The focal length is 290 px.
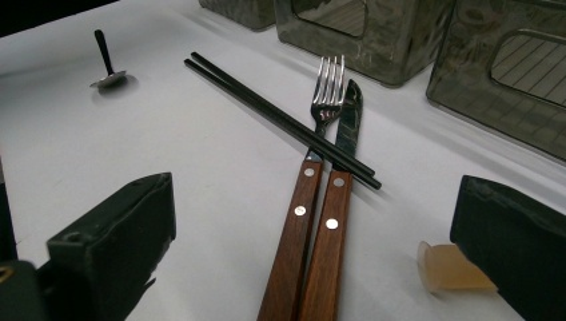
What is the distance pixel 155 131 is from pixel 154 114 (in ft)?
0.081

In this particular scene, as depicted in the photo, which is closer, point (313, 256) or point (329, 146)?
point (313, 256)

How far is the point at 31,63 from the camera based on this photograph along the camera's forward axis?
352mm

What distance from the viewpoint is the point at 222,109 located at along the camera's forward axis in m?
0.239

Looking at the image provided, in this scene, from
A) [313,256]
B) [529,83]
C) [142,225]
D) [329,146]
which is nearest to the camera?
[142,225]

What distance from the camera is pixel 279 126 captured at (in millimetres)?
215

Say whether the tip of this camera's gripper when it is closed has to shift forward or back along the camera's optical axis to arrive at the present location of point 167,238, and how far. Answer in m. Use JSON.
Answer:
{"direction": "back", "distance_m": 0.029}

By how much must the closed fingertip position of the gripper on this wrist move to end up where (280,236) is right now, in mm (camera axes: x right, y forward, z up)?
(-10, 32, -31)

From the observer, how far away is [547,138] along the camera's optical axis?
6.42 inches

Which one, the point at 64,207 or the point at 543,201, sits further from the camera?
the point at 64,207

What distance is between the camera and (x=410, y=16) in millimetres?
189

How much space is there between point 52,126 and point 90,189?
10.5cm

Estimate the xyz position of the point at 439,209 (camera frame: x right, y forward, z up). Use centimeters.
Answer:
(8.4, 15.4, -2.6)

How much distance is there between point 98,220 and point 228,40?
301 mm

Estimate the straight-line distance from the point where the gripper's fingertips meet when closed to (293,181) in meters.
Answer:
0.067

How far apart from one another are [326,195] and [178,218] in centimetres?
8.8

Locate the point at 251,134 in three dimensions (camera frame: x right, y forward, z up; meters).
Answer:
(-0.023, 0.213, 0.019)

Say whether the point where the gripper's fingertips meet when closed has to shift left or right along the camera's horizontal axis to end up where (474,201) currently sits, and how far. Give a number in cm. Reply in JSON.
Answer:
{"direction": "right", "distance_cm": 4.4}

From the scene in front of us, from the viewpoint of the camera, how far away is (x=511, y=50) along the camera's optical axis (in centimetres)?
23.9

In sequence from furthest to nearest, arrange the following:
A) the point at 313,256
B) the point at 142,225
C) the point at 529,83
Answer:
the point at 529,83
the point at 313,256
the point at 142,225

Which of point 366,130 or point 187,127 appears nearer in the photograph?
point 366,130

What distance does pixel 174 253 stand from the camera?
15.6 cm

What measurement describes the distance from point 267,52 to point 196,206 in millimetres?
184

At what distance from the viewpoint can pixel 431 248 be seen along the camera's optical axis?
0.131 meters

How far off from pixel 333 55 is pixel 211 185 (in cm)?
15.7

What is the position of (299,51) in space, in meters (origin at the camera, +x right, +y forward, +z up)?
(0.017, 0.287, 0.108)

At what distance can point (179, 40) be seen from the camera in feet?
1.125
